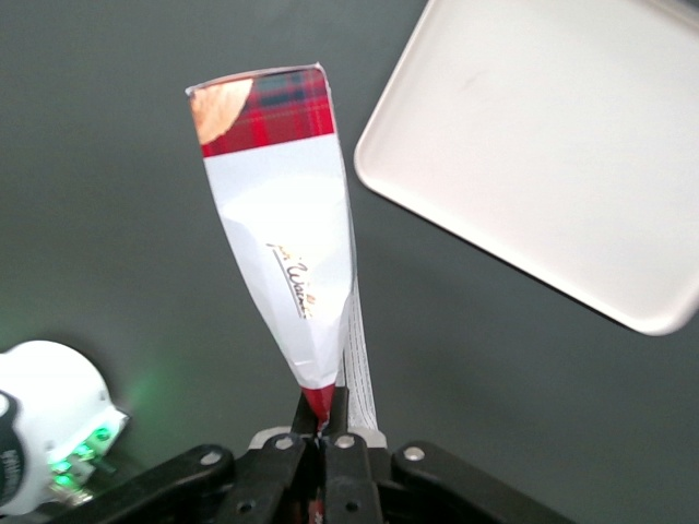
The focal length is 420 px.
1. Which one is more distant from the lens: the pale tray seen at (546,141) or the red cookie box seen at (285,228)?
The pale tray.
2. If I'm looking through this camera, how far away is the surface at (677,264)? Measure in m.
About 0.401 m.
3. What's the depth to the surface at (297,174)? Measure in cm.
About 12.4 cm.
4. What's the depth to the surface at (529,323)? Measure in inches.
About 16.9 in.
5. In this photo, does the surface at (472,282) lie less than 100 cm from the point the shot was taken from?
Yes.
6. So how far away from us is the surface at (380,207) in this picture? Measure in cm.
About 41.6 cm.
